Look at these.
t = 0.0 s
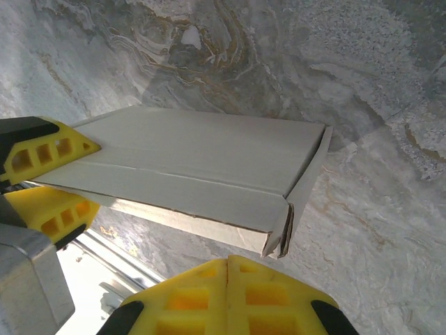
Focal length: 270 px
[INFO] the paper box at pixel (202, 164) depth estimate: 6.0 inches
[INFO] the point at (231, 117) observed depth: 9.4 inches
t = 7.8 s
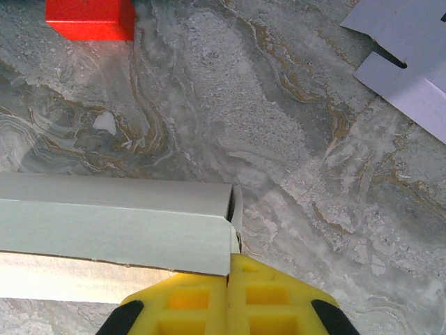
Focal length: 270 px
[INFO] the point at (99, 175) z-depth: 9.2 inches
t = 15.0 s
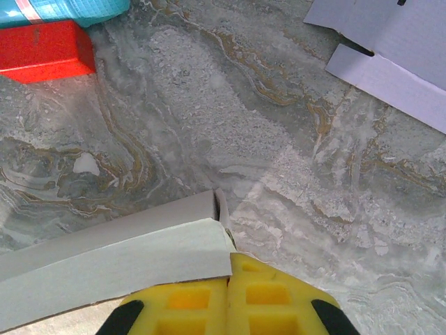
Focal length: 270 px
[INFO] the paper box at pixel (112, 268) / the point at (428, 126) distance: 10.5 inches
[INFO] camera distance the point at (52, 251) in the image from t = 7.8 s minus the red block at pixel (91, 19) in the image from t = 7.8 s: -4.8 inches
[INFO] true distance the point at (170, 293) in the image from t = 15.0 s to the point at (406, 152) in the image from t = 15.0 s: 9.4 inches
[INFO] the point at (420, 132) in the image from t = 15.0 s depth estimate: 9.1 inches
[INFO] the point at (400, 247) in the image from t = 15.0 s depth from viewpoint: 9.1 inches
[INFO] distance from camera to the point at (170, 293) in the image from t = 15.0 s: 2.7 inches
